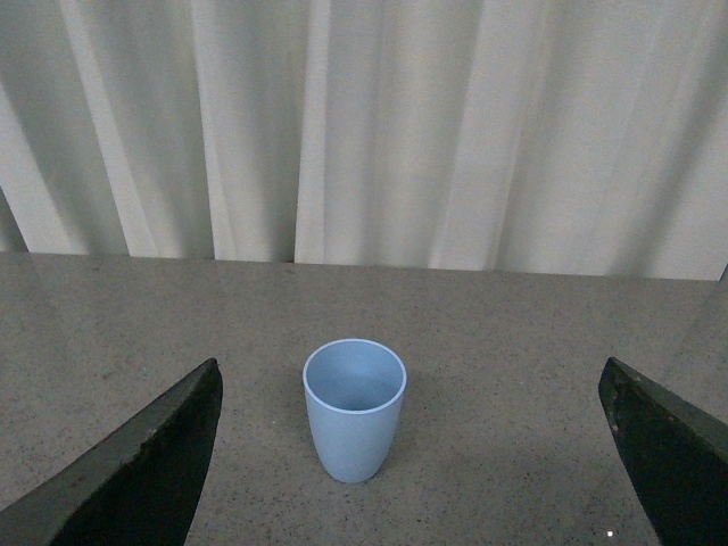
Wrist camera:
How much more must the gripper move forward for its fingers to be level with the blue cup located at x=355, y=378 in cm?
22.1 centimetres from the fingertips.

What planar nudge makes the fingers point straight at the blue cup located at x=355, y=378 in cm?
Correction is 1.6 centimetres to the left and 20.1 centimetres down.

